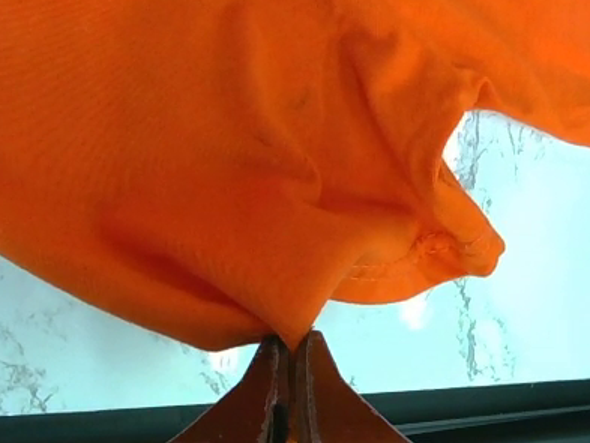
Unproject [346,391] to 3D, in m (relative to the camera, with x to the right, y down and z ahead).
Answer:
(0.009, 0.030, 0.100)

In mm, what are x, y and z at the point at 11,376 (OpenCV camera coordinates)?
(-83, 45, 168)

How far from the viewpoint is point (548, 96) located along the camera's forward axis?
0.651 feet

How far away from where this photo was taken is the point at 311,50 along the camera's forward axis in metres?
0.171

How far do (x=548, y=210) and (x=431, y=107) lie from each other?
0.254 ft

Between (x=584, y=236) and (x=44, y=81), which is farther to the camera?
(x=584, y=236)

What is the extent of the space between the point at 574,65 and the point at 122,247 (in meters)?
0.158

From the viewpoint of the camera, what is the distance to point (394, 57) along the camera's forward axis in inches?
6.80

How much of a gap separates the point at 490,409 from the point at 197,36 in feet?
0.618

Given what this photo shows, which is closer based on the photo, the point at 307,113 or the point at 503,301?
the point at 307,113

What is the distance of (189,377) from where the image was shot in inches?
7.39

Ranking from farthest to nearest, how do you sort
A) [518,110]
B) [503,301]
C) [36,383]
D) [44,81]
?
[503,301] → [518,110] → [36,383] → [44,81]

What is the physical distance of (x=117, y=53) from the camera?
0.153m

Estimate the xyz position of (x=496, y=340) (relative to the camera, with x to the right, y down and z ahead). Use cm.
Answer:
(8.0, 4.7, 23.1)

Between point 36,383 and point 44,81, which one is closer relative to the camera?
point 44,81

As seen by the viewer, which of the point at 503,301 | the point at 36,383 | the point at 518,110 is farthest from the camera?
the point at 503,301

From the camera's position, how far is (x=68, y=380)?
0.570ft

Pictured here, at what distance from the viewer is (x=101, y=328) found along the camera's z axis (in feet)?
0.569

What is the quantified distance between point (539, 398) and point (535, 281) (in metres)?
0.061

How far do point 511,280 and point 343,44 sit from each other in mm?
114

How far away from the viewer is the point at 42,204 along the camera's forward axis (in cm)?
15.2

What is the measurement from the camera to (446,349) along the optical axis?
0.223 m

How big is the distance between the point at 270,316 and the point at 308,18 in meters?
0.083
